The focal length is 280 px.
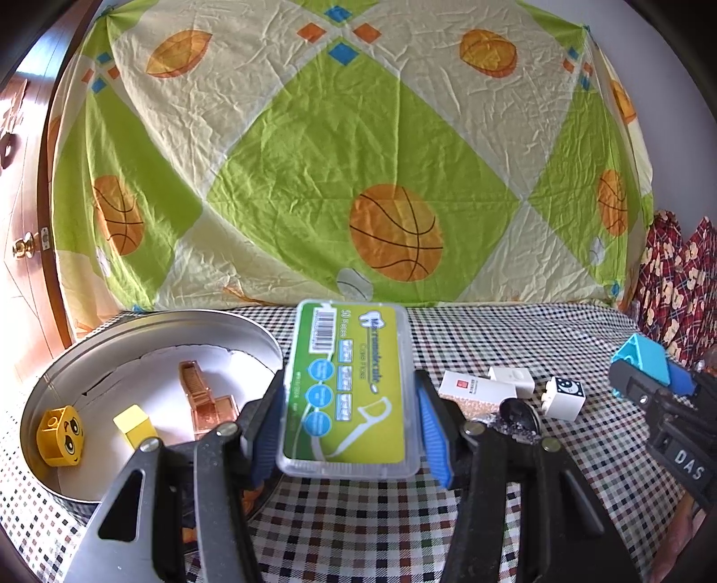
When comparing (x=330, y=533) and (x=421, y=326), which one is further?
(x=421, y=326)

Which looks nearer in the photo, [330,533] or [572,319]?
[330,533]

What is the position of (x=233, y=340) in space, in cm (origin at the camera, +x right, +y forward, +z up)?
(-13.2, 28.8, -3.8)

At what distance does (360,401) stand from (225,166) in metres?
0.41

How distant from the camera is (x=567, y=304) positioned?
448mm

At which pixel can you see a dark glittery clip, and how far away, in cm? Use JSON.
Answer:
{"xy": [518, 415], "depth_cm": 17.5}

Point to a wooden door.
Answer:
(23,233)

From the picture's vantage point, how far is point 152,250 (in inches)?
15.41

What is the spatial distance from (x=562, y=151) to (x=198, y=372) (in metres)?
0.68

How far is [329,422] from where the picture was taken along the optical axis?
0.297ft

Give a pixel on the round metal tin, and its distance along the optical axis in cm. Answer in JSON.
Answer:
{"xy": [148, 323], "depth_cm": 26.9}

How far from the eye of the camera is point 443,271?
17.52 inches

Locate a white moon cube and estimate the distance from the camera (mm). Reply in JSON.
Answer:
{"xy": [565, 397], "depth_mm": 193}

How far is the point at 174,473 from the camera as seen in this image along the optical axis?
0.06 meters

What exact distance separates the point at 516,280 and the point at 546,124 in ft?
1.07

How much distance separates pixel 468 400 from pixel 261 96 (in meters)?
0.47

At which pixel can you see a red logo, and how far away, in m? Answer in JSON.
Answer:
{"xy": [462, 384], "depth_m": 0.234}

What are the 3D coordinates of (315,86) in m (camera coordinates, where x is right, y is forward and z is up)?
(-0.053, 0.310, 0.329)

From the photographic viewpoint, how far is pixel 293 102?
31.9cm

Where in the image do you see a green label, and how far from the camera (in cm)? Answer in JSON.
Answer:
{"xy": [350, 390], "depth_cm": 9.9}

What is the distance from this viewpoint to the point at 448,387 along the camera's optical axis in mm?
231

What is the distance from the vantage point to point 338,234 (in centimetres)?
40.8

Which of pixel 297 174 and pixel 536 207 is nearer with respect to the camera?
pixel 297 174
